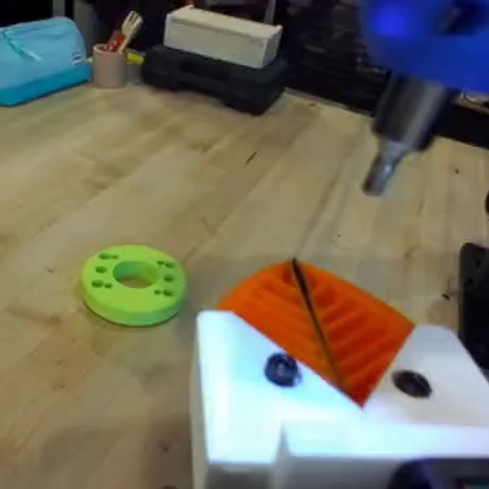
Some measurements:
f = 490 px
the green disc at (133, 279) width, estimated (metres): 0.085
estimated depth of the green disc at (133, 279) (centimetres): 43.6
